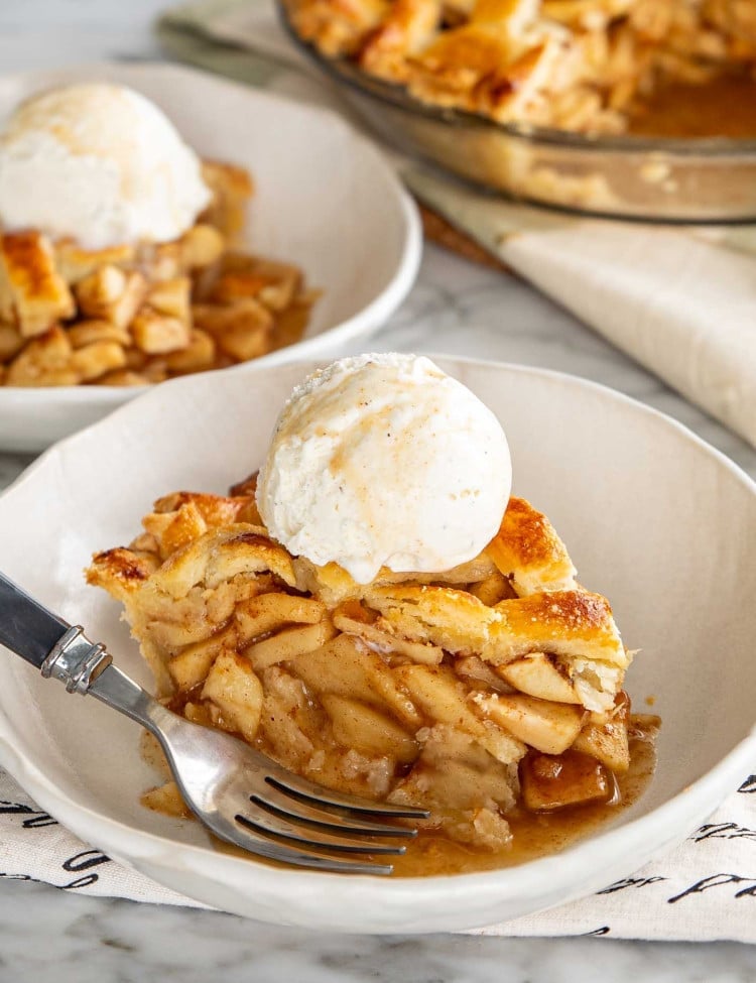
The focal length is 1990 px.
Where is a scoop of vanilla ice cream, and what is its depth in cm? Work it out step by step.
Position in the image: (384, 469)
Edge pixels: (263, 469), (511, 469)
Apparent span = 511 - 263 = 248 px
True span ~ 5.4 cm
Depth = focal length * true span / apparent span = 1990 * 5.4 / 248 = 43.3 cm
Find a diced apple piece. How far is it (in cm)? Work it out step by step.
Position in the image: (355, 677)
Edge pixels: (306, 653), (421, 719)
Apparent span = sqrt((421 - 306)**2 + (719 - 653)**2) = 133 px
True span ~ 3.0 cm
Depth = focal length * true span / apparent span = 1990 * 3.0 / 133 = 44.9 cm
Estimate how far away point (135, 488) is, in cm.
51.4
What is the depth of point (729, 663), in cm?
45.3
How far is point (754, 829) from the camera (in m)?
0.439
